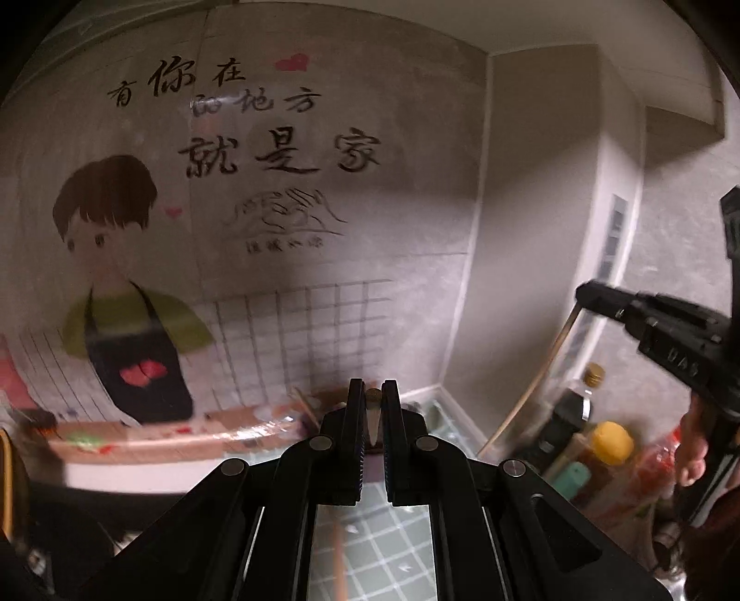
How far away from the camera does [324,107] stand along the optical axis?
26.0 centimetres

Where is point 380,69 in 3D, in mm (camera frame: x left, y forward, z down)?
(-11, 255, -297)

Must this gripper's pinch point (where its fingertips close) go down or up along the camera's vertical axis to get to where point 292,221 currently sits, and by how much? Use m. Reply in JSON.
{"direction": "up", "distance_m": 0.142}

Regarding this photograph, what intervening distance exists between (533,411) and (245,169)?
21.63 inches

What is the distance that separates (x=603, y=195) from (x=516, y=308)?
206 mm

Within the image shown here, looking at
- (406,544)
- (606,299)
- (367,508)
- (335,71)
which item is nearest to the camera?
(606,299)

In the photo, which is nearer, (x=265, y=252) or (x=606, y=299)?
(x=606, y=299)

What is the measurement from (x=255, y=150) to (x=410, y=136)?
0.193 meters

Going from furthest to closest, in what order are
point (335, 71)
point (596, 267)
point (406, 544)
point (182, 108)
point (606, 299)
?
point (406, 544)
point (596, 267)
point (335, 71)
point (182, 108)
point (606, 299)

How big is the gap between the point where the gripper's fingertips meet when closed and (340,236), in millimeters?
257

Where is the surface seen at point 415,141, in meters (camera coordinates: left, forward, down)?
(-0.058, 0.321, -0.223)

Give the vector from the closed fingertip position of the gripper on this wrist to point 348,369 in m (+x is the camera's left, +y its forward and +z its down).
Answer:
(0.037, 0.332, 0.060)

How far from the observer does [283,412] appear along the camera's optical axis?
452 millimetres

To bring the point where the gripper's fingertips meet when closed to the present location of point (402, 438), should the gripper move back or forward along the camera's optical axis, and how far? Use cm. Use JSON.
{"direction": "back", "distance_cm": 4.7}

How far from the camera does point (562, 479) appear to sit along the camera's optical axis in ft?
1.049

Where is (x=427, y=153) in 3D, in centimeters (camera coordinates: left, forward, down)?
(-7.5, 33.6, -21.3)

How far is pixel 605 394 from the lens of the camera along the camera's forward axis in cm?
38.8

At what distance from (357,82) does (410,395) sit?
21.33 inches

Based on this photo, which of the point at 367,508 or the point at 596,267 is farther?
the point at 367,508

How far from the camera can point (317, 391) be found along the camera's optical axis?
459mm

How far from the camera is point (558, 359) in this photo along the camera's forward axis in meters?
0.352

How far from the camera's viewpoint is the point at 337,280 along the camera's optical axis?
0.378m

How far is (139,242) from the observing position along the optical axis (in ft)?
0.799

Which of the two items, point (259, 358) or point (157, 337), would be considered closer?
point (157, 337)

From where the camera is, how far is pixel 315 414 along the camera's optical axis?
1.582 feet

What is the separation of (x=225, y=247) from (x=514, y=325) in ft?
1.317

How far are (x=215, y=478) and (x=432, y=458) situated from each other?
59 mm
